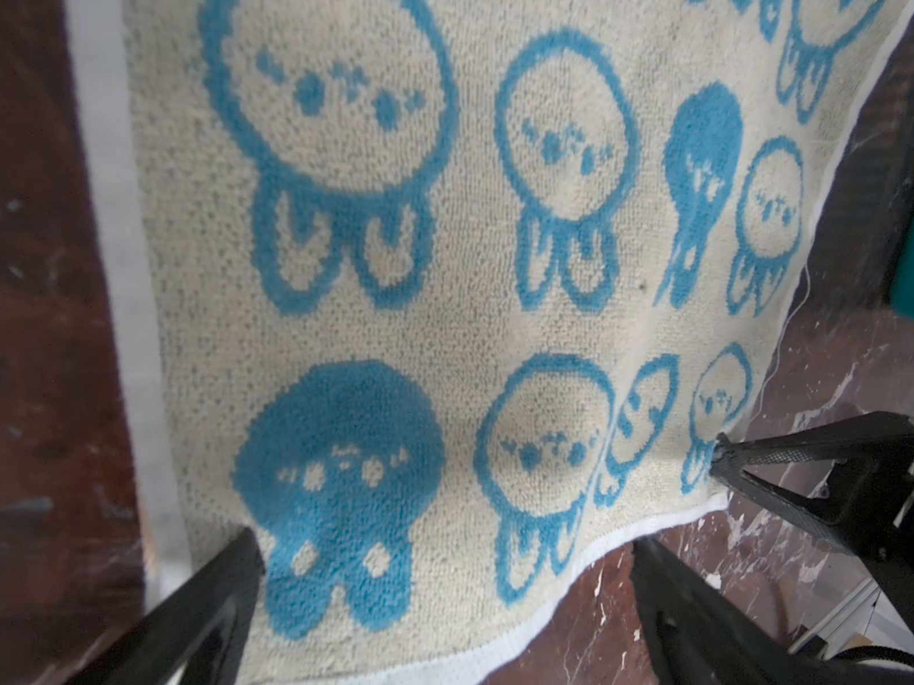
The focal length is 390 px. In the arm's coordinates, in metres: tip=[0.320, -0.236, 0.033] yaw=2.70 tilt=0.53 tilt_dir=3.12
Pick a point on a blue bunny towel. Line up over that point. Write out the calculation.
Blue bunny towel: at (481, 210)
Spot straight below the gripper: (411, 519)
Offset right in the image ≈ 0.021 m
Offset up in the image ≈ 0.078 m
Image right, in the arm's axes = (cos(yaw), sin(yaw)) = (cos(2.70), sin(2.70)) = (-0.904, 0.427)
Image up, in the arm's axes = (-sin(yaw), cos(yaw)) = (-0.427, -0.904)
Move = offset right · image right + offset up · image up = 0.021 · (-0.904, 0.427) + 0.078 · (-0.427, -0.904) = (-0.052, -0.062) m
Goal = tip + move = (0.320, -0.236) + (-0.052, -0.062) = (0.268, -0.298) m
Length of the move = √((-0.052)² + (-0.062)²) = 0.081 m
Already lined up (within 0.02 m)? 0.081 ≥ 0.02, so no
